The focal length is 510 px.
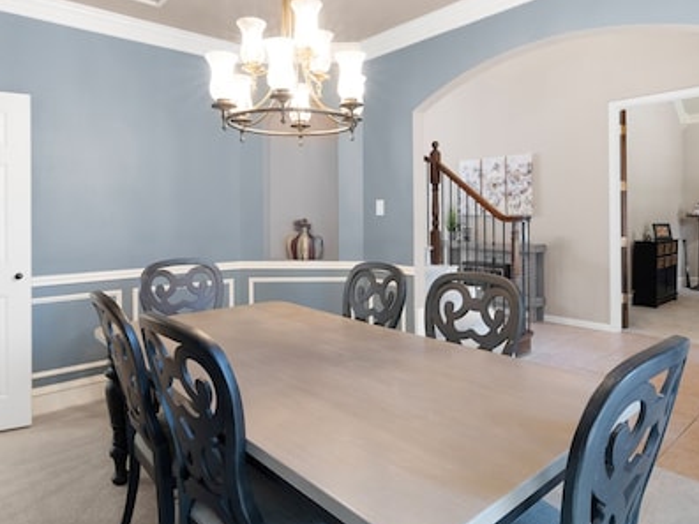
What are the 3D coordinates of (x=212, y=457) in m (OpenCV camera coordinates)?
(-0.33, 0.46, 1.28)

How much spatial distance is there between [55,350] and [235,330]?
1954 mm

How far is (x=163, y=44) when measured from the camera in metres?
3.76

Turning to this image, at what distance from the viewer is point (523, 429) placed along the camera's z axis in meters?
1.24

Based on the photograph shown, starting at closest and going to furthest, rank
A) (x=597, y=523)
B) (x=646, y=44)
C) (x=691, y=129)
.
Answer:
(x=597, y=523) < (x=646, y=44) < (x=691, y=129)

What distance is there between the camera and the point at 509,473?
1.04 metres

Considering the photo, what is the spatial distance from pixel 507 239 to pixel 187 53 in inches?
159

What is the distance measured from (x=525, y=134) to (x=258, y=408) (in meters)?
5.58

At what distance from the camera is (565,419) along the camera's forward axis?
129 cm

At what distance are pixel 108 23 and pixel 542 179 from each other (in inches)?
184

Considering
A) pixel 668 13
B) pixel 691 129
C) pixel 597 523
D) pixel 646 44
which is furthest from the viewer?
pixel 691 129

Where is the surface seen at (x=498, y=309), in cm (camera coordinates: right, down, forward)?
(61, 19, 209)

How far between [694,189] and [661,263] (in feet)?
7.78

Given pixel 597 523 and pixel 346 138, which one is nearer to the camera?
pixel 597 523

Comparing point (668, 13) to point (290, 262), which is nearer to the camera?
point (668, 13)

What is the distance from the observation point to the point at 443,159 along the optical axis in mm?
7252

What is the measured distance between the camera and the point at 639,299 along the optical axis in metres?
6.68

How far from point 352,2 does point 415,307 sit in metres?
2.16

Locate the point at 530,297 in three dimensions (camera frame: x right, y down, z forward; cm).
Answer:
(195, 37, 548)

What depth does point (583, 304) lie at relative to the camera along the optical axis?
5.55m

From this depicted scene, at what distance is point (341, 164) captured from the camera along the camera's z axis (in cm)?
429

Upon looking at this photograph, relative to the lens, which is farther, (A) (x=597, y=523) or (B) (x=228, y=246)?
(B) (x=228, y=246)

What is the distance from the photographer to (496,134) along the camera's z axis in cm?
640
